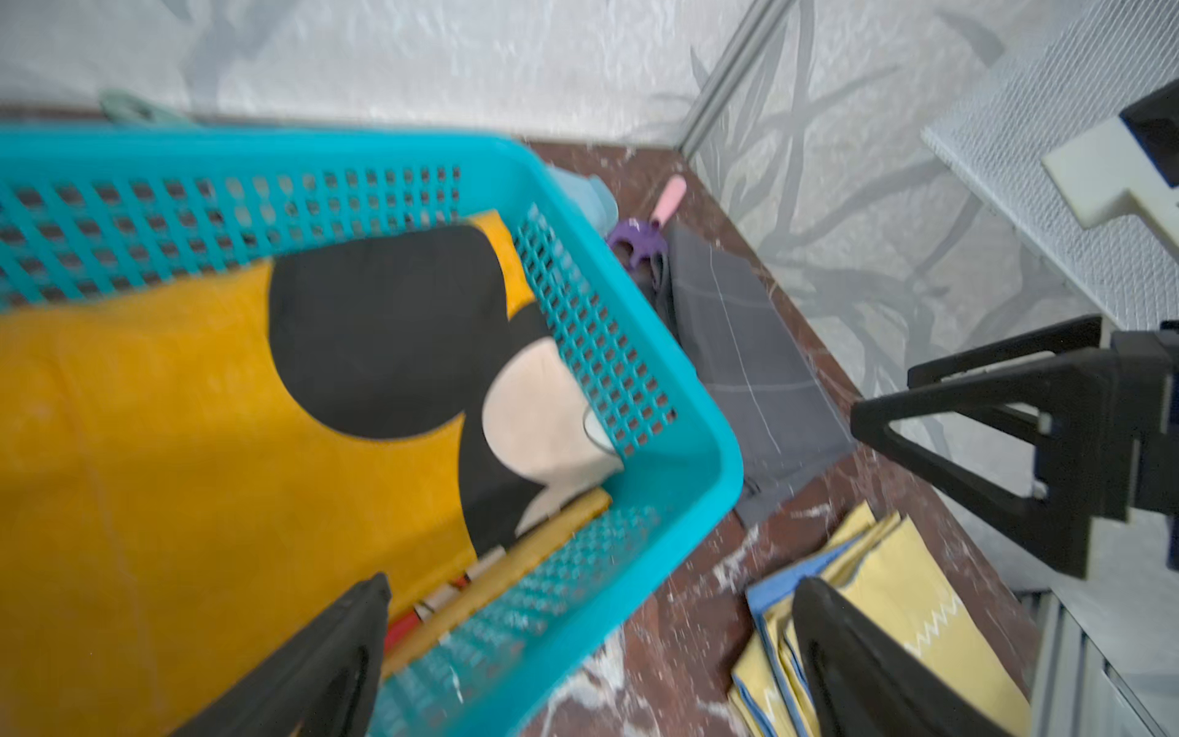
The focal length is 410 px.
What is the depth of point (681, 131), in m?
0.676
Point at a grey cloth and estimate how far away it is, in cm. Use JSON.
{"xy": [739, 344], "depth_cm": 42.9}
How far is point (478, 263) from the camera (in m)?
0.274
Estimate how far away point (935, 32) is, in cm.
44.6
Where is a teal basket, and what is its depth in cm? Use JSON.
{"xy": [124, 208], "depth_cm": 17.6}
